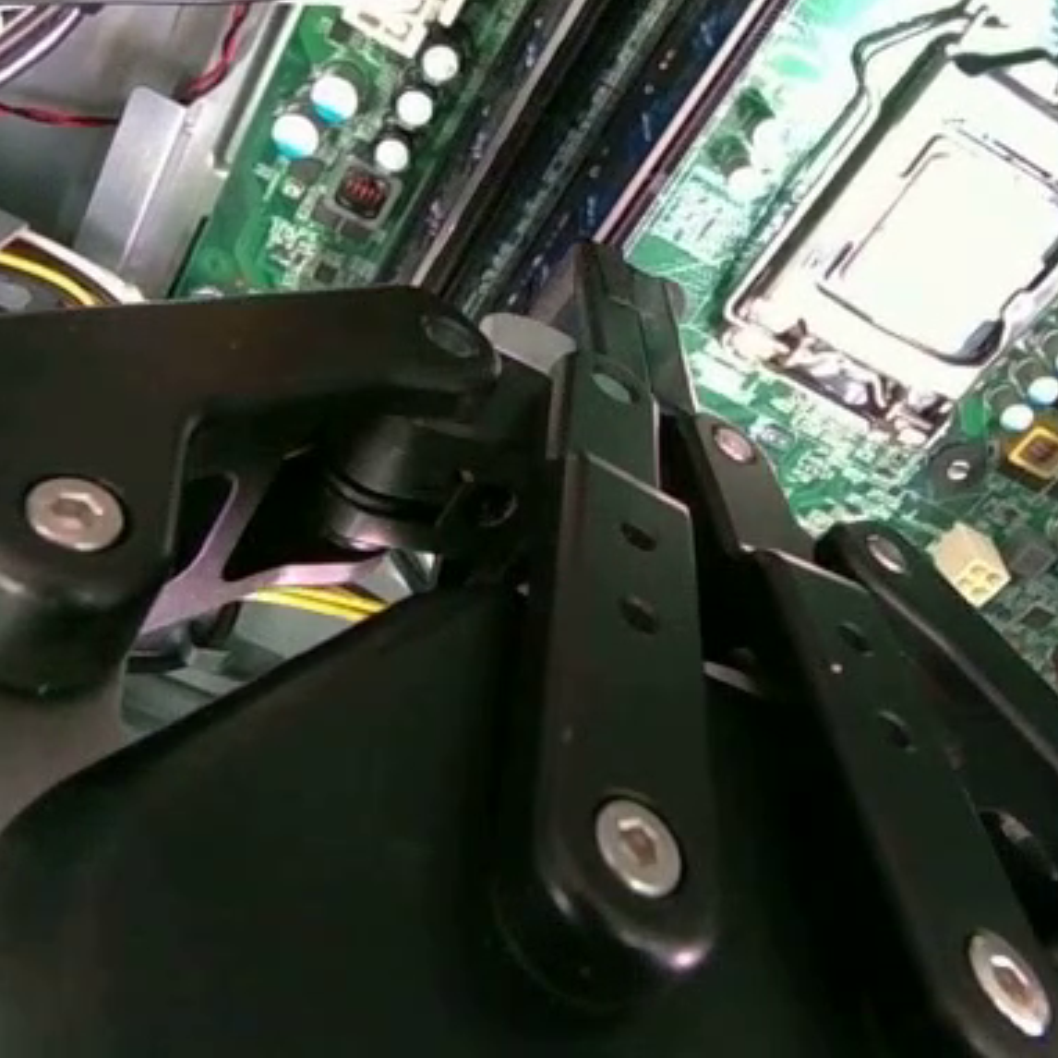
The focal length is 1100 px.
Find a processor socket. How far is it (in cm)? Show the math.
Location: (970, 198)
Endpoints: (849, 407), (1036, 61)
Size in pixels = √((1036 - 849)² + (407 - 61)²) = 393 px
Actual size ≈ 7.1 cm
Distance = focal length × actual size / size in pixels = 1100 × 7.1 / 393 = 19.9 cm
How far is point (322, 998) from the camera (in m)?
0.054
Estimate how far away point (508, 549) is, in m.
0.103
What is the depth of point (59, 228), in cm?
22.2
